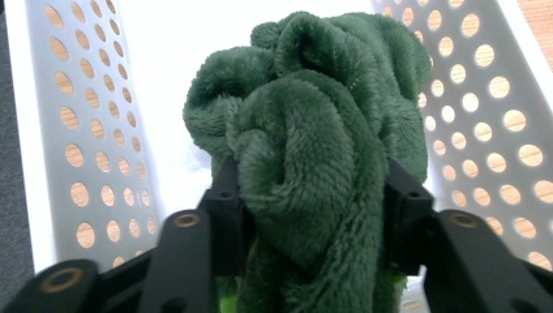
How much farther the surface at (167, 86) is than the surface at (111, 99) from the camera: 1.4 inches.
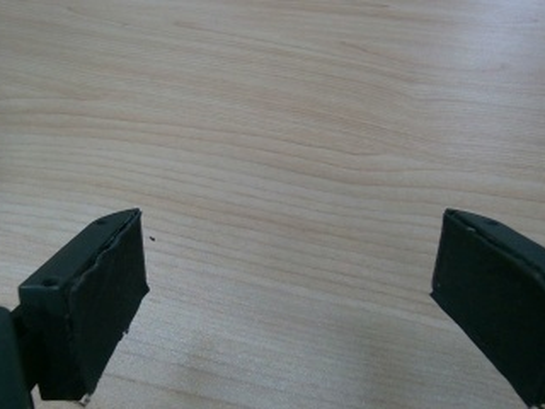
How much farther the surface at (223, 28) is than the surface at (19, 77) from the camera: 1.3 inches.
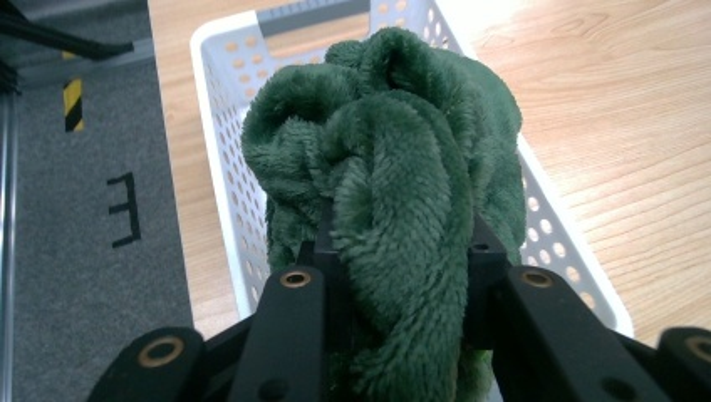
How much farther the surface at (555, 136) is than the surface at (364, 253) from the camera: 8.7 inches.
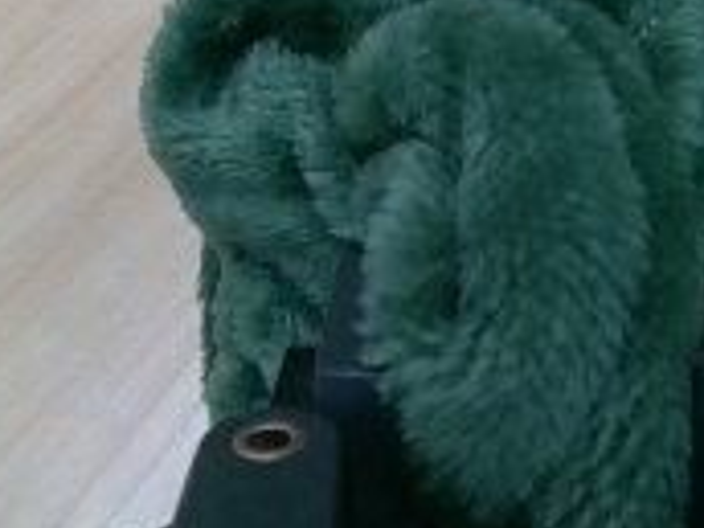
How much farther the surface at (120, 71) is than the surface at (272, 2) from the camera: 7.1 inches.
